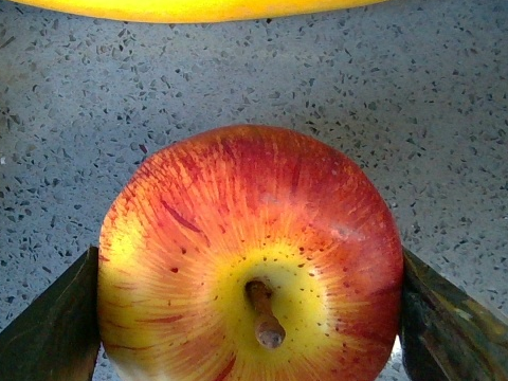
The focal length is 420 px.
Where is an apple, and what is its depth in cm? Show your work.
Location: (250, 258)
Endpoints: (100, 272), (401, 272)
Size in pixels = 401 - 100 = 301 px
True size ≈ 6.0 cm
Distance = focal length · true size / size in pixels = 420 · 6.0 / 301 = 8.4 cm
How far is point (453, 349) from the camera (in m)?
0.07
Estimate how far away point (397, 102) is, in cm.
16.2
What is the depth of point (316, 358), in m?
0.08
